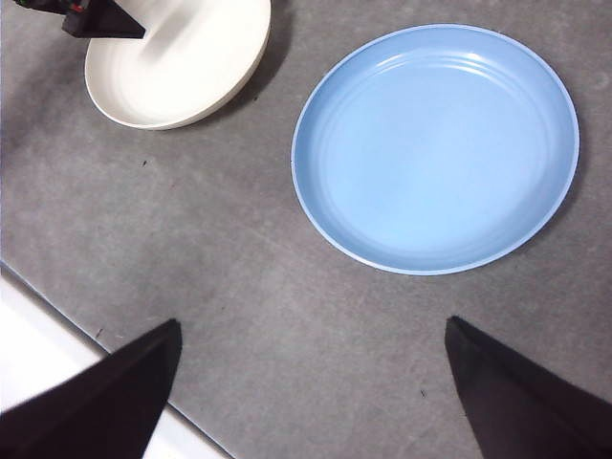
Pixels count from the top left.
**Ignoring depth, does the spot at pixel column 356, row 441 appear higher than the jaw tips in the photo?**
No

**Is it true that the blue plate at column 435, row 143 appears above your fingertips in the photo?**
Yes

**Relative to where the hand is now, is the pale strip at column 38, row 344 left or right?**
Left

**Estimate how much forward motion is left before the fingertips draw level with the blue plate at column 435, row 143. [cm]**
Approx. 22.7 cm

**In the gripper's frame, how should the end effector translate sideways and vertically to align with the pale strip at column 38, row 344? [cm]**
Left 23.9 cm, down 15.8 cm

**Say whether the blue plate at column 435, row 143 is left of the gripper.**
No

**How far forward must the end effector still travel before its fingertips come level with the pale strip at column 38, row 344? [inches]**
Approx. 8.3 in

